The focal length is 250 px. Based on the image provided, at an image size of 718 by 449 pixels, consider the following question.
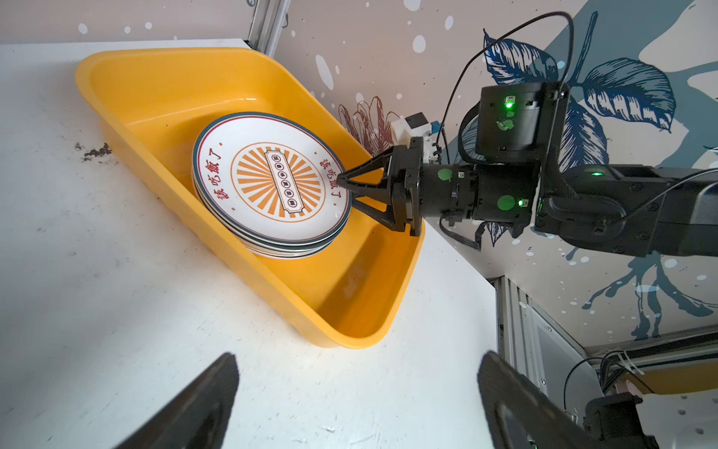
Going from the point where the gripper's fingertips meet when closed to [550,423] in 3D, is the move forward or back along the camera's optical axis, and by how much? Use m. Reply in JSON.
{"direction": "back", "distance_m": 0.032}

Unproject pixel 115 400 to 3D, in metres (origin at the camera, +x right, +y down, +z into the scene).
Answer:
(-0.167, 0.117, 0.174)

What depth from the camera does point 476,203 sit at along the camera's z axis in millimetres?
254

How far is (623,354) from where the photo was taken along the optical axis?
0.555m

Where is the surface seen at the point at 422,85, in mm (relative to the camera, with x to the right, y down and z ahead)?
(116, -225, 455)

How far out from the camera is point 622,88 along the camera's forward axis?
13.72 inches

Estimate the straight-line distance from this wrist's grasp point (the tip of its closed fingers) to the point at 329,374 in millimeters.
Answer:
196

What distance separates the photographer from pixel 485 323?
1.486 feet

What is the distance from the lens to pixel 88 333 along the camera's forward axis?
18.3 centimetres

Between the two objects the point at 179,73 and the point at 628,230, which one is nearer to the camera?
the point at 628,230

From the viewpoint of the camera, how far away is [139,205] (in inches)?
9.57

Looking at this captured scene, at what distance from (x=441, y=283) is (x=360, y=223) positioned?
179 millimetres

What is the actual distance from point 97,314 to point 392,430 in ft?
0.931

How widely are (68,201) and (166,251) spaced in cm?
8.3

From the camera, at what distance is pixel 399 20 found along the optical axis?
0.422 metres

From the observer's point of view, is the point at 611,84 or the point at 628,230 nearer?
the point at 628,230

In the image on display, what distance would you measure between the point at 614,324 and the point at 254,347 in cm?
73.2

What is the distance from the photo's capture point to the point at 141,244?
22.8 centimetres

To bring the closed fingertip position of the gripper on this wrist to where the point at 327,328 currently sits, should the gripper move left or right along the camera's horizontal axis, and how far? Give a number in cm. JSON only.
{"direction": "left", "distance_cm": 2.4}

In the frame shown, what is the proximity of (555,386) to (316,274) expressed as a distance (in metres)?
0.503

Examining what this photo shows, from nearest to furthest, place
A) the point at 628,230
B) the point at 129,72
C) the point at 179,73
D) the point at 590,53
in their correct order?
the point at 628,230 → the point at 129,72 → the point at 179,73 → the point at 590,53

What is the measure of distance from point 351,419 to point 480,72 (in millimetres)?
484

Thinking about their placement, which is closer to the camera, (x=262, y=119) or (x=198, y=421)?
(x=198, y=421)

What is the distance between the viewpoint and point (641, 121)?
1.173 feet

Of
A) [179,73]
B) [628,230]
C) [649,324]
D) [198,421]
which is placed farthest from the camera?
[649,324]

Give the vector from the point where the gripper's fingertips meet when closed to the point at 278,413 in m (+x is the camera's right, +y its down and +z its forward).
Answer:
(-0.068, 0.108, 0.126)

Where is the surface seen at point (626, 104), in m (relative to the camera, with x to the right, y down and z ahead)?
(0.380, -0.151, 0.355)
